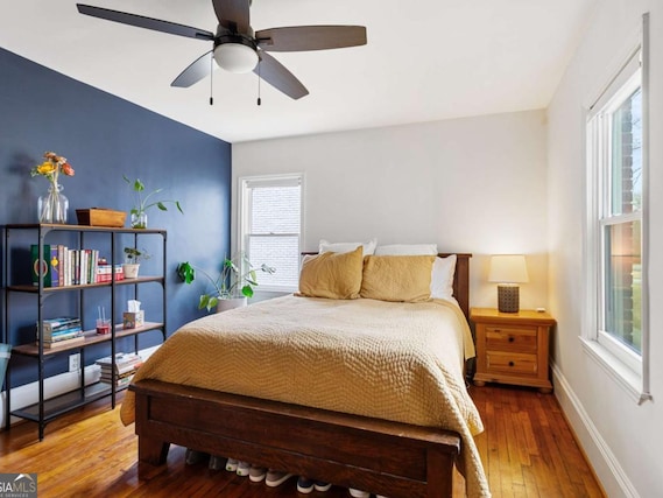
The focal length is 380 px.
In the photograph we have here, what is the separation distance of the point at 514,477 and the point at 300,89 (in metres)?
2.43

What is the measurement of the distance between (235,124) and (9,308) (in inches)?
97.7

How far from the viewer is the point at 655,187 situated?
1350 mm

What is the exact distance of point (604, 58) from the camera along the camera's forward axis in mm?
1883

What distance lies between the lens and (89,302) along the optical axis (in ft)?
9.93

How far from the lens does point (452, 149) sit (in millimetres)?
3688

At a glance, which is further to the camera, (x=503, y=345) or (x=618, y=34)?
(x=503, y=345)

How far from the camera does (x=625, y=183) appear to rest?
74.8 inches

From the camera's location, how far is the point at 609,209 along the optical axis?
6.80 ft

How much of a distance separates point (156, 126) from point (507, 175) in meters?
3.36

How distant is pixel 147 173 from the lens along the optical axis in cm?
352

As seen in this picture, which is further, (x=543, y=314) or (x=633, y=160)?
(x=543, y=314)

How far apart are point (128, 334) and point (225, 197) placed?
2.13m

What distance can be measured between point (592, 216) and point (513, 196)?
4.44ft

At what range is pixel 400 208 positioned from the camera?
12.7 feet

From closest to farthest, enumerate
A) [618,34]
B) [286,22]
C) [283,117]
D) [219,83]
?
1. [618,34]
2. [286,22]
3. [219,83]
4. [283,117]

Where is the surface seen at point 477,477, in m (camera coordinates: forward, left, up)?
(1.42, -0.56, -0.87)

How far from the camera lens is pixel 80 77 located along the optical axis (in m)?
2.85

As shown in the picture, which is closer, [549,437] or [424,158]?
[549,437]

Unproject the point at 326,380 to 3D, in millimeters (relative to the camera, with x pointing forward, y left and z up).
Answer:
(1698, 20, -595)

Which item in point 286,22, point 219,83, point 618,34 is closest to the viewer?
point 618,34

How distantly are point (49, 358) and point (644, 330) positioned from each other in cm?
338

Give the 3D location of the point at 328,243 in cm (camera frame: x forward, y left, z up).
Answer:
(410, 4, 6)
